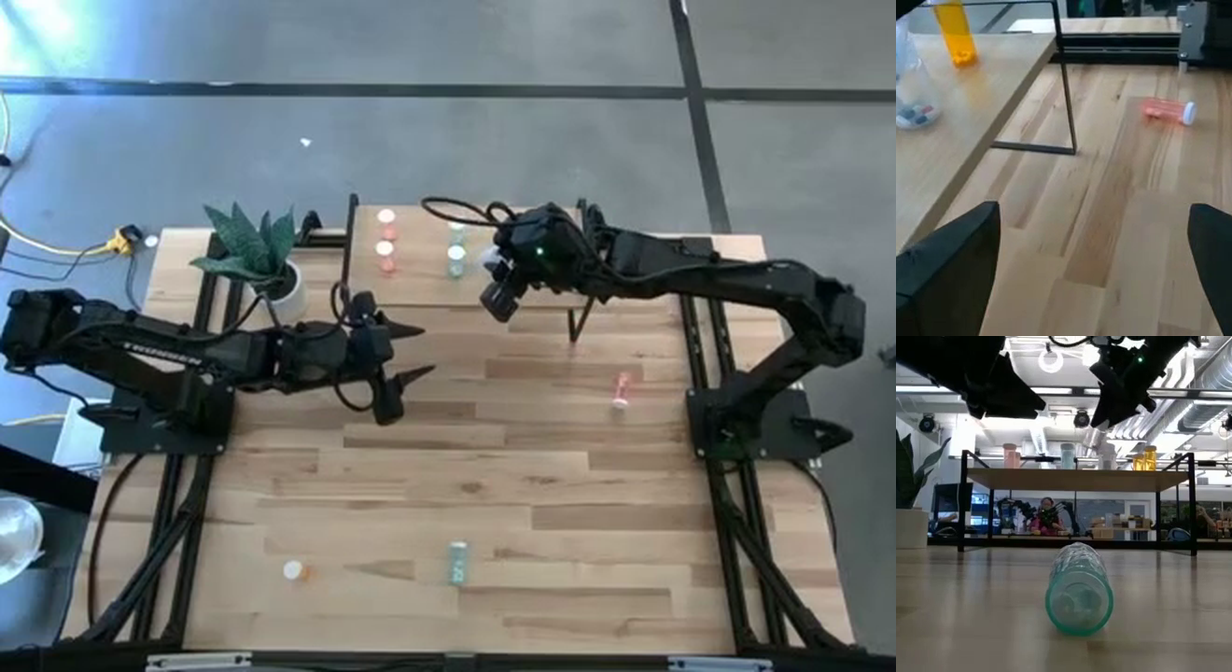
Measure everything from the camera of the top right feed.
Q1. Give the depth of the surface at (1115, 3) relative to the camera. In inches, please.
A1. Depth: 81 inches.

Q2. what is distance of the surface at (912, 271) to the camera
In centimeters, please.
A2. Roughly 7 centimeters.

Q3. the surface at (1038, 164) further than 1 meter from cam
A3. no

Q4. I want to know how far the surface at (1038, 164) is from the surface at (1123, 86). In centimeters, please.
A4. 19 centimeters or so.

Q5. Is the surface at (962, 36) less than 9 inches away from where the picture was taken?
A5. no

